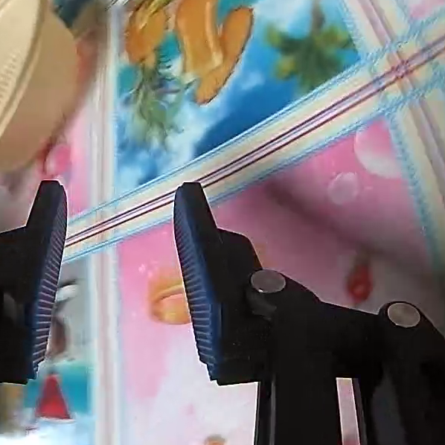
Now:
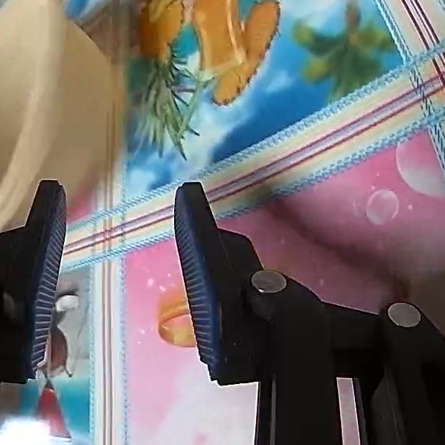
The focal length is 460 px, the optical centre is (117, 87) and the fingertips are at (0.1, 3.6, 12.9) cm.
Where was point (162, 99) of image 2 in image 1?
[148, 101]
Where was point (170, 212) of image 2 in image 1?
[160, 205]
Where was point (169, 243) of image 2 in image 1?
[158, 232]
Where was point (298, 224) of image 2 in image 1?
[269, 207]
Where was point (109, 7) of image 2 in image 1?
[99, 17]
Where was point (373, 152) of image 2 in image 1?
[334, 141]
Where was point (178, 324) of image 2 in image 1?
[169, 304]
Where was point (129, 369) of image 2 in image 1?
[124, 351]
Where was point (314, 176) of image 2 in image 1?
[283, 165]
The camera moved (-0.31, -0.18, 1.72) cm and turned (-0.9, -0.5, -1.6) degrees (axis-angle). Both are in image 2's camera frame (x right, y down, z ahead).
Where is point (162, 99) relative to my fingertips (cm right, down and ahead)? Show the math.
Same point in image 1: (148, 101)
Lens distortion: small
Without the rotation = (148, 101) rotated by (0.9, 0.5, 1.6) degrees = (152, 95)
Disparity in x = 152 − 162 = -10 px
Pixels from centre = 152 − 117 = 35 px
Depth = (focal length × move right − pixels from centre × move ahead) / disparity = (460 × (-0.31) − 35 × 1.72) / (-10) = (-142.6 − 60.2) / (-10) = -202.8 / (-10) = 20.3 cm
Right of the camera = (x − centre x) × depth / focal length = (162 − 117) × 20.3 / 460 = 2.0 cm
Down from the camera = (y − centre y) × depth / focal length = (99 − 87) × 20.3 / 460 = 0.5 cm
From the fingertips = (right, down, depth) − fingertips = (2.0, 0.5, 20.3) − (0.1, 3.6, 12.9) = (1.9, -3.1, 7.4) cm
Is that point where the fingertips would close? no
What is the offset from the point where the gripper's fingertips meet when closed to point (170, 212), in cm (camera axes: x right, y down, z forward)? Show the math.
Same point in image 1: (160, 205)
Lens distortion: too large to triangulate
Estimated depth ≈ 16.5 cm
Right of the camera ≈ 2.0 cm
Down from the camera ≈ 4.6 cm
From the fingertips = (right, down, depth) − fingertips = (2.0, 4.6, 16.5) − (0.1, 3.6, 12.9) = (1.9, 1.0, 3.6) cm
Is that point where the fingertips would close? no
